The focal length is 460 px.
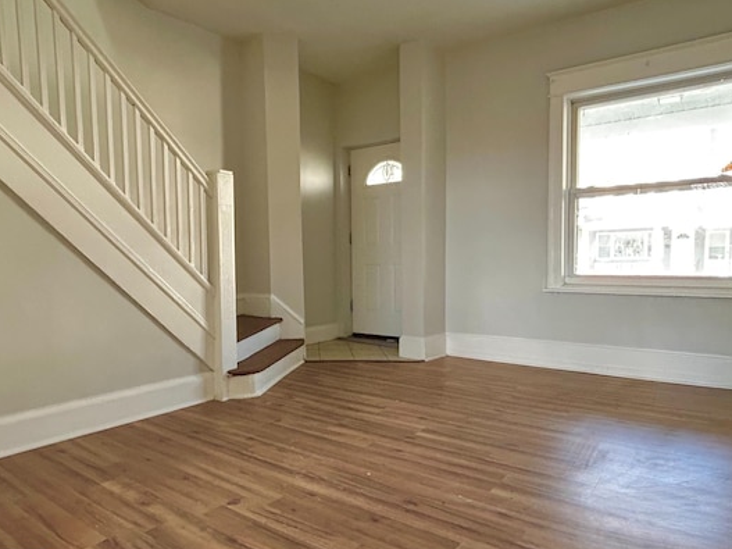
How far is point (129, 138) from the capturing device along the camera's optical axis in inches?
123

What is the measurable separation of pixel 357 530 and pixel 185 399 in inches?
73.1

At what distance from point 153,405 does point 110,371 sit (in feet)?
1.16

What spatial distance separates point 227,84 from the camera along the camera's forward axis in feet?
13.8

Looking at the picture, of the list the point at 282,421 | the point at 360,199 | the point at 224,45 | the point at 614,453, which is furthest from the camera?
the point at 360,199

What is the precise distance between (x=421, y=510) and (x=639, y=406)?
1927mm

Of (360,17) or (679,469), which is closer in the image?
(679,469)

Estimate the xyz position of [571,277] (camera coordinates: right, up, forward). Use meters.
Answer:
(1.79, -0.02, 3.88)

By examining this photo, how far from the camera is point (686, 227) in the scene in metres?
3.38

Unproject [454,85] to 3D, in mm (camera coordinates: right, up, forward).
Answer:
(860, 1823, 4289)

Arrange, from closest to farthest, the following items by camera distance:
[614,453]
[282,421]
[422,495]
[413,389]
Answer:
[422,495] → [614,453] → [282,421] → [413,389]

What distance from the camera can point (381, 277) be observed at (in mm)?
5072

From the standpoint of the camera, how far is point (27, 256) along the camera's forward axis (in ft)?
8.05

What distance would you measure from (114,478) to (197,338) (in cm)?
112

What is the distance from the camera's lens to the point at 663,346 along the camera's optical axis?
347 cm

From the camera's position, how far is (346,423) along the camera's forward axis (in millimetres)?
2769

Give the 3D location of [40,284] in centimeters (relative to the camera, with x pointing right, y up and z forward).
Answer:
(-173, -5, 251)

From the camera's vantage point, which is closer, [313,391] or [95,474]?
[95,474]

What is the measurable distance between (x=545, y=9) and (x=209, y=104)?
2.97m

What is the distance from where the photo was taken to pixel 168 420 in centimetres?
288

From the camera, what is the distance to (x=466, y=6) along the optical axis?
11.4 ft

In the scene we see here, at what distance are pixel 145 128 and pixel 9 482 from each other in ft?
7.09

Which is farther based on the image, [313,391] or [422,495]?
[313,391]
